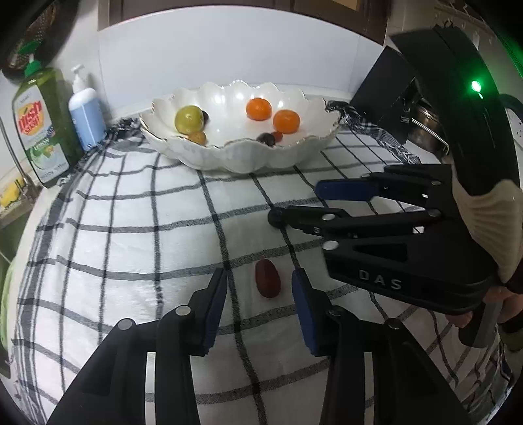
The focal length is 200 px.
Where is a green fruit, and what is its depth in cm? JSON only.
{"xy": [189, 119], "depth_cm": 26.5}
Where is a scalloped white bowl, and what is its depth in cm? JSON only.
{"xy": [228, 157], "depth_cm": 18.1}
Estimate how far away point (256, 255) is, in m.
0.174
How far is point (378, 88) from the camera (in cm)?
32.9
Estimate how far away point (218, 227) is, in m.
0.190
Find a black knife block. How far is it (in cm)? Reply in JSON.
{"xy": [386, 85], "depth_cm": 30.4}
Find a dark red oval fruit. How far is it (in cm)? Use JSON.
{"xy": [267, 278], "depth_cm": 14.7}
